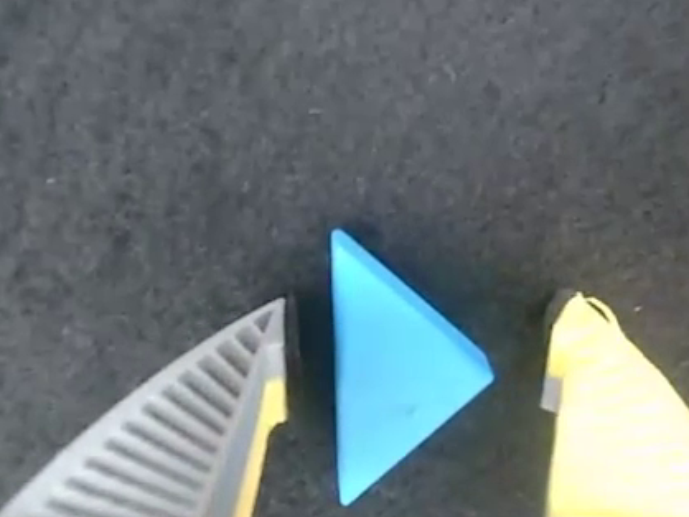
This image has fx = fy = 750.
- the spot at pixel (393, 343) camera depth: 110mm
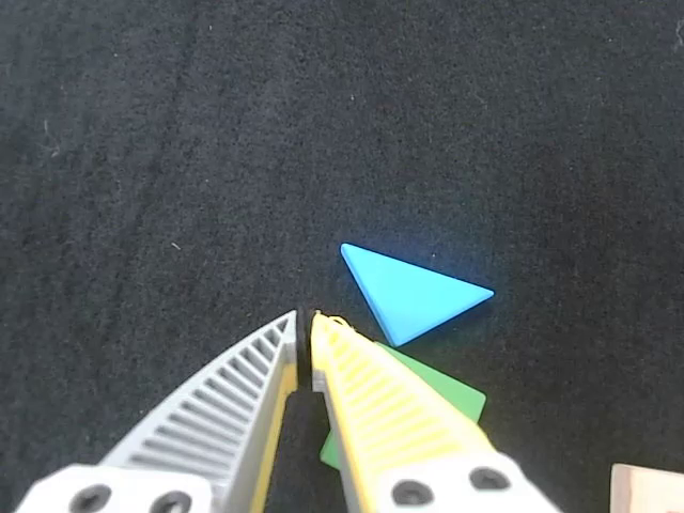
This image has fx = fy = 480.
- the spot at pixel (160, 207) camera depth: 151mm
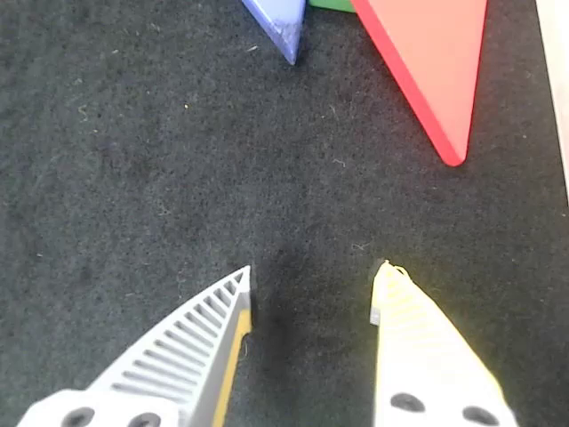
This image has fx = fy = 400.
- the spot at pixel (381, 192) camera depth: 139mm
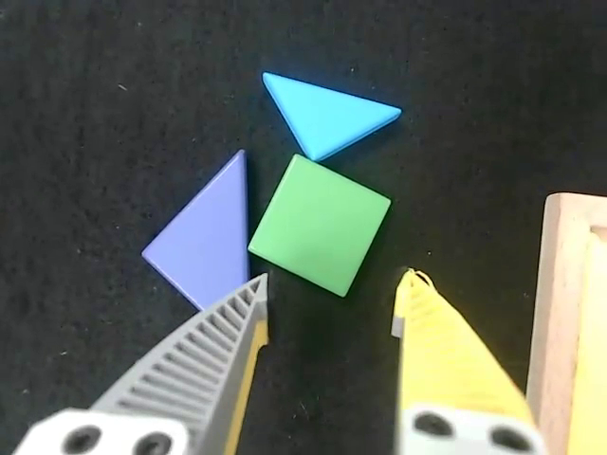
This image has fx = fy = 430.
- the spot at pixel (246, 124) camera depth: 148mm
